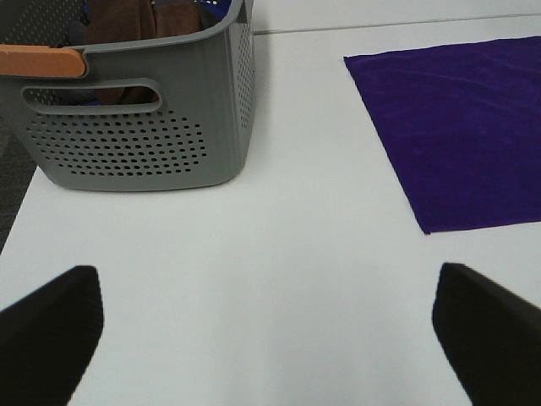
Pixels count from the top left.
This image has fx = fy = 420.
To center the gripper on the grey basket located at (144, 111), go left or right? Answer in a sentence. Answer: Relative to my fingers, the grey basket located at (144, 111) is on my left.
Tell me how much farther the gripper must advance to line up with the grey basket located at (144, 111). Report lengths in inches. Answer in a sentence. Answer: Only counting the approach direction, the grey basket located at (144, 111) is forward of the fingertip plane by 10.6 inches.
